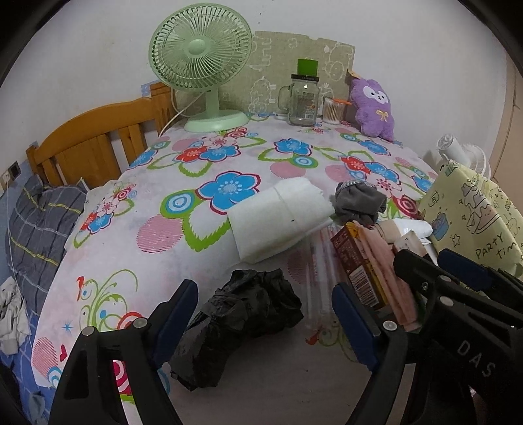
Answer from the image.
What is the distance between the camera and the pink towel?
That's 102 millimetres.
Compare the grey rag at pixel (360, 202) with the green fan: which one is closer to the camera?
Going with the grey rag.
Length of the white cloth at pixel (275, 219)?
Probably 88 millimetres.
